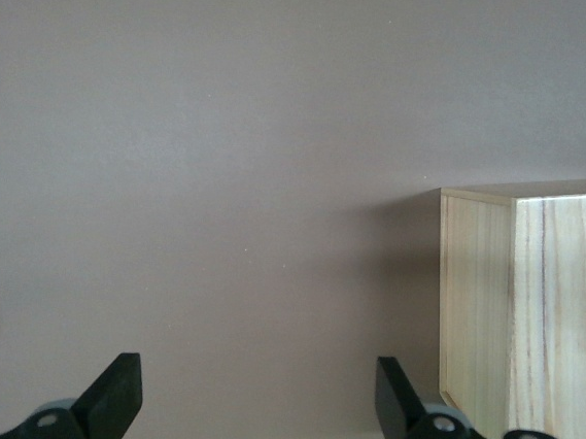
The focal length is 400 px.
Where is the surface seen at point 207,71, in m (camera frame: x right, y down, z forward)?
(-0.129, -0.222, 0.601)

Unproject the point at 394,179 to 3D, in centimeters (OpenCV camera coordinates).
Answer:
(15.8, -6.1, 62.3)

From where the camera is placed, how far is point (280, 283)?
0.643 metres

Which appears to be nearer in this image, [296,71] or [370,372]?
[296,71]

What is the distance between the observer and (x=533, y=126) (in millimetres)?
615

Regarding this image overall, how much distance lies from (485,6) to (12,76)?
715 millimetres

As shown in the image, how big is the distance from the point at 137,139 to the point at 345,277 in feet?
1.284

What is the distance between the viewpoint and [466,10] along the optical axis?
594 millimetres

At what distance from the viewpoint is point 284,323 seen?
2.135 ft

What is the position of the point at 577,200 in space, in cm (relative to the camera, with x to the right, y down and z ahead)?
(29.4, -1.9, 41.6)

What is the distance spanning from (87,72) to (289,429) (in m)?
0.663

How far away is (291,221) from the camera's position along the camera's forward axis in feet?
2.068

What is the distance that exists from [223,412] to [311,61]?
0.589 metres

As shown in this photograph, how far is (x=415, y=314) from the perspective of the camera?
650 millimetres

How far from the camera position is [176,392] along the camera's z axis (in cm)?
66.4

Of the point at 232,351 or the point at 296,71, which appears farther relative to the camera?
the point at 232,351

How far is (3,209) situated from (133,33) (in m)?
0.347

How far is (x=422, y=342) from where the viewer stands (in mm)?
656

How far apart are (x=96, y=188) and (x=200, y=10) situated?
313mm

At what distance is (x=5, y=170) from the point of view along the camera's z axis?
617 mm
